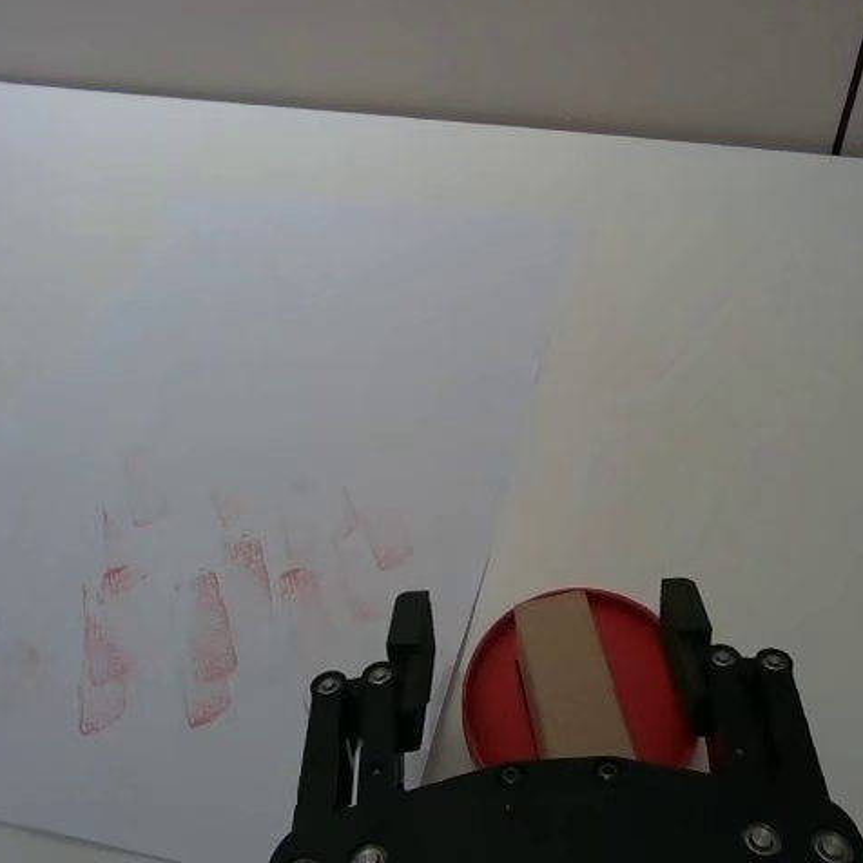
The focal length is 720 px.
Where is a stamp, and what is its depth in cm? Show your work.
Location: (573, 680)
Opposite edges: (524, 690), (610, 670)
Apparent size = √((610 − 524)² + (690 − 670)²) = 88 px
Real size ≈ 1.9 cm
Distance = focal length × real size / apparent size = 720 × 1.9 / 88 = 15.5 cm
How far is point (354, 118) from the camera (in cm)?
44.9
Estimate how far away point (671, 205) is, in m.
0.379
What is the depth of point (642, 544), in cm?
24.4
